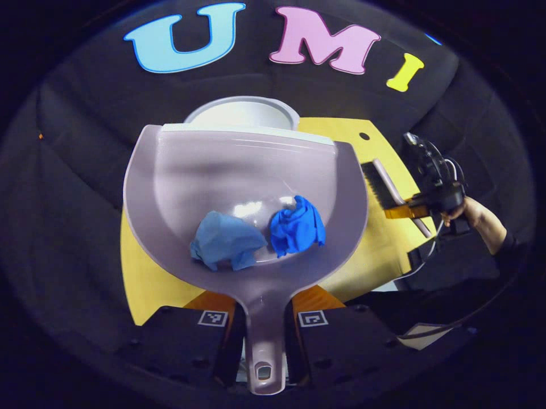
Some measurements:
What distance is there between pixel (x=253, y=194) and the dustpan near (x=246, y=187)? A rough figure will do. 9 millimeters or so.
Check whether the distance from the camera to pixel (x=181, y=133) exceeds 60 millimeters. yes
What is the depth value of the dustpan near (x=246, y=187)? A rough figure will do. Roughly 152 millimeters from the viewpoint.
Check whether the distance from the camera to pixel (x=181, y=165) exceeds 330 millimeters. no
camera to pixel (x=253, y=194) distance pls
A rough figure will do. Its depth is about 152 millimeters.
